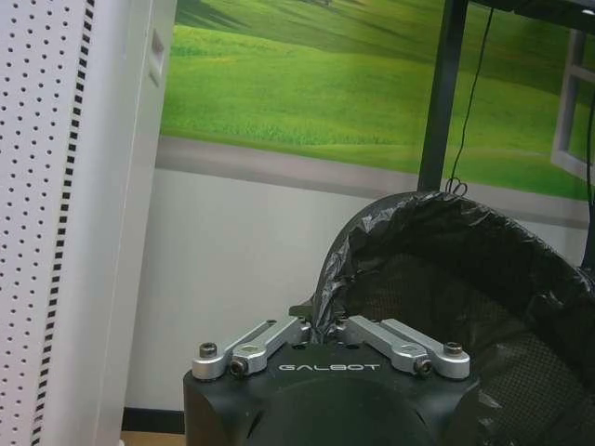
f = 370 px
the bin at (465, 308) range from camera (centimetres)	29.4
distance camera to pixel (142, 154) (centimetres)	60.7
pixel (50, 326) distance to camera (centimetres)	43.5
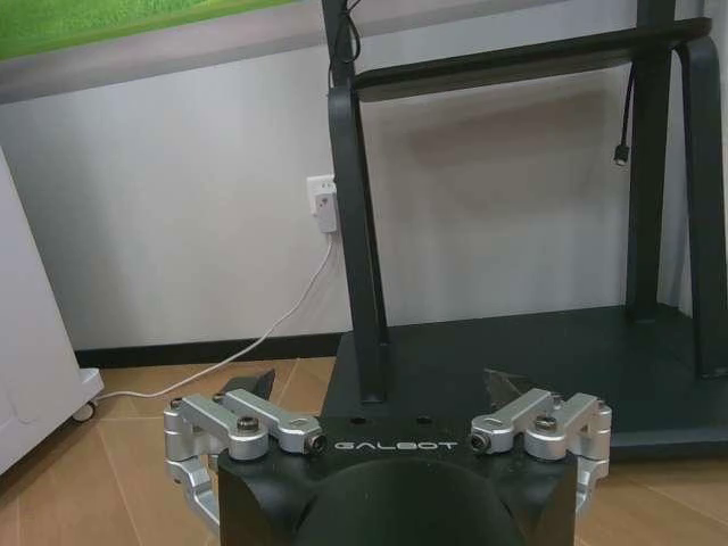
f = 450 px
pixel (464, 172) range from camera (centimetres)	93.9
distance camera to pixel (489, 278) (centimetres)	100.1
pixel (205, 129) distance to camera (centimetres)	98.0
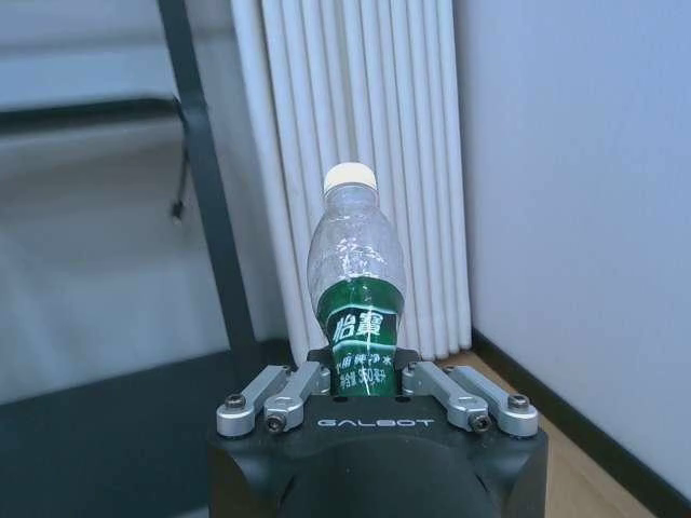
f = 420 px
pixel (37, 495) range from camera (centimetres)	59.8
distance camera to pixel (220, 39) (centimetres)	77.2
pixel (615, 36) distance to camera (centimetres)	50.6
